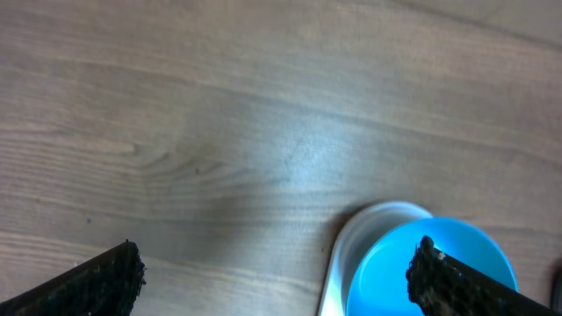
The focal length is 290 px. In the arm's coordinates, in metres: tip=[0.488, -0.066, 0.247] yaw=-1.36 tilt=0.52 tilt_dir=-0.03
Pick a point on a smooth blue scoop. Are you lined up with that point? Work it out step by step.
Smooth blue scoop: pixel (378, 298)
Where the gripper would land: (252, 197)
Error right in the picture ≈ 0.143 m
Error up in the picture ≈ -0.111 m
Picture right, in the arm's axes = (cos(yaw), sin(yaw)) = (cos(-1.36), sin(-1.36)) = (0.209, -0.978)
Picture up, in the arm's axes = (-sin(yaw), cos(yaw)) = (0.978, 0.209)
Move = error right × picture right + error up × picture up = 0.143 × (0.209, -0.978) + (-0.111) × (0.978, 0.209) = (-0.079, -0.163) m
New position = tip + move = (0.488, -0.066) + (-0.079, -0.163) = (0.409, -0.229) m
Distance to move = √((-0.079)² + (-0.163)²) = 0.181 m
Lined up (within 0.02 m)? 0.181 ≥ 0.02, so no
